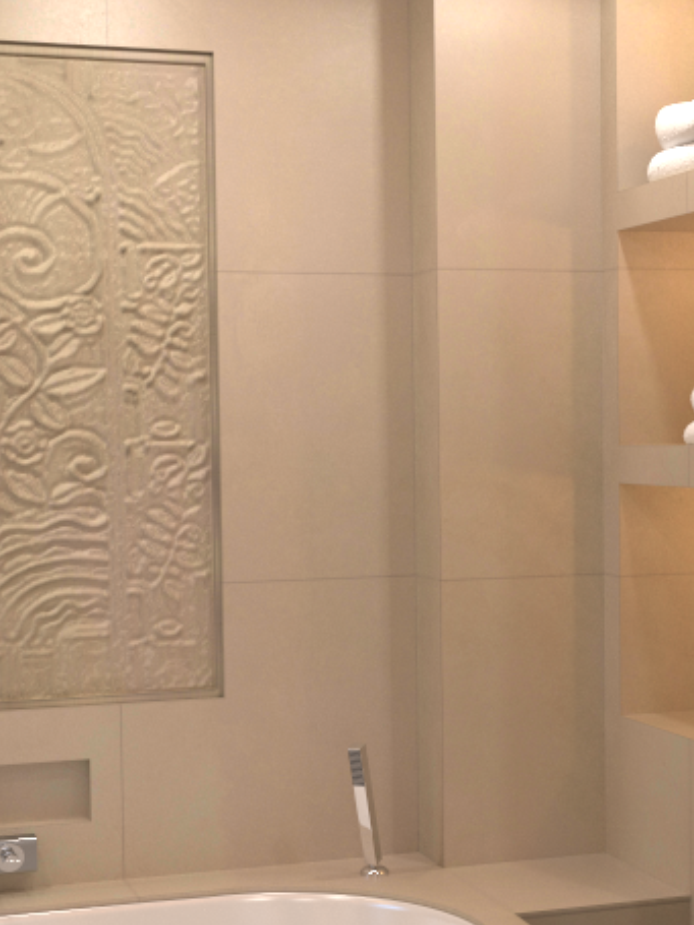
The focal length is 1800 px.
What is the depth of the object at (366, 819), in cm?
367.6
